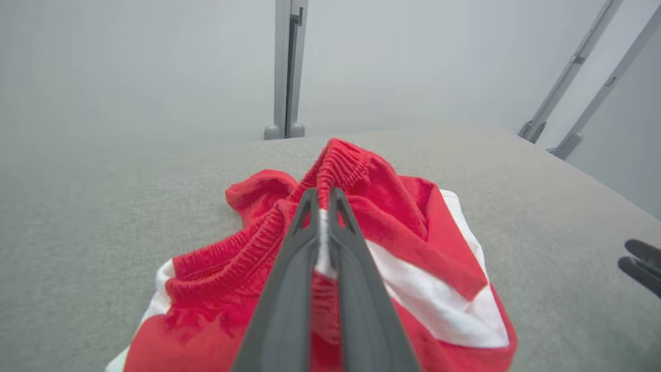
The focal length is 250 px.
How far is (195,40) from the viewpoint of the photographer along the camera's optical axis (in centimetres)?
46.9

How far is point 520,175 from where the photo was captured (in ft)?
1.17

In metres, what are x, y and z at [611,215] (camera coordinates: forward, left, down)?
(0.320, -0.379, 0.048)

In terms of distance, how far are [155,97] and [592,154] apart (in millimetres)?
1379

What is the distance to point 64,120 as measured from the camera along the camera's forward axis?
0.46 metres

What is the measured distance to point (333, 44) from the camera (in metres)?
0.57

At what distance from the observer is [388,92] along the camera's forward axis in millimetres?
705

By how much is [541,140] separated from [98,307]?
4.548ft

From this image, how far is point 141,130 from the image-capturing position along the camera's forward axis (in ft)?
1.73

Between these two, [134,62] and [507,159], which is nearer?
[507,159]

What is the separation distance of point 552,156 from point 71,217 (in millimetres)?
657

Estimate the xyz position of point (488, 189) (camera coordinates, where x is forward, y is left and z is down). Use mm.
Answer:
(313, -198, 13)

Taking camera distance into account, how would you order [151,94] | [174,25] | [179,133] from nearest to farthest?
[174,25] < [151,94] < [179,133]

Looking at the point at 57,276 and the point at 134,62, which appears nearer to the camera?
the point at 57,276

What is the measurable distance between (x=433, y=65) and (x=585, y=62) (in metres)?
0.66

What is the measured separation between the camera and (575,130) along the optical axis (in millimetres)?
925

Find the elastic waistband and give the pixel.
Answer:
(337, 154)

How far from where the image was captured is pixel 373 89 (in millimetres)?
683
